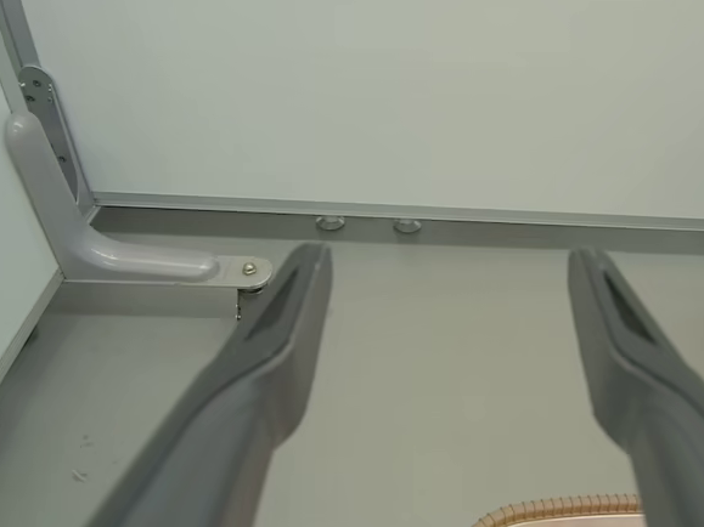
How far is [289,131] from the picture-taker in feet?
2.378

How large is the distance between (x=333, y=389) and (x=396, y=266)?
8.76 inches

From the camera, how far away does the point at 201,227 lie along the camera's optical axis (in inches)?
34.69

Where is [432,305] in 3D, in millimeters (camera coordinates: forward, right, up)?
(766, 107, -54)

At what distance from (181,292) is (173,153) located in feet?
0.572

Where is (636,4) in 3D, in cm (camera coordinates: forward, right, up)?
(59.3, 30.2, 27.8)

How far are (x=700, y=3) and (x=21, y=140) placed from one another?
2.288ft

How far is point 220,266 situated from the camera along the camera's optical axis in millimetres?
710

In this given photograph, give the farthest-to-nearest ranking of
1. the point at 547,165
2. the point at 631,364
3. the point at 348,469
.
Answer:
the point at 547,165
the point at 348,469
the point at 631,364

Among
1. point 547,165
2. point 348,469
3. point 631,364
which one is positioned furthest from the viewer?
point 547,165

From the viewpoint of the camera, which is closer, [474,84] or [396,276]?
[474,84]

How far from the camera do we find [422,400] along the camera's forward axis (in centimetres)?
65.4

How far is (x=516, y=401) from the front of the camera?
25.53 inches

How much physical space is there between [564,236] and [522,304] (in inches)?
6.22

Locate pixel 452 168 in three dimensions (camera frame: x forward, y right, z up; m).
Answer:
(0.737, 0.129, 0.121)

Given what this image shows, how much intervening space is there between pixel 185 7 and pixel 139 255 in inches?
10.62

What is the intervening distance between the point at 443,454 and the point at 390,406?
0.082 m

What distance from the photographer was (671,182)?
72.5 cm

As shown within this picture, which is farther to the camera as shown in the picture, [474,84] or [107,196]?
[107,196]

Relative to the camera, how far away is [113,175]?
78.5 cm

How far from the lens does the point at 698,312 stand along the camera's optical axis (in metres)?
0.742

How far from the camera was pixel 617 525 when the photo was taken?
416mm

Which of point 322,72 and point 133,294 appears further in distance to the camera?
point 133,294
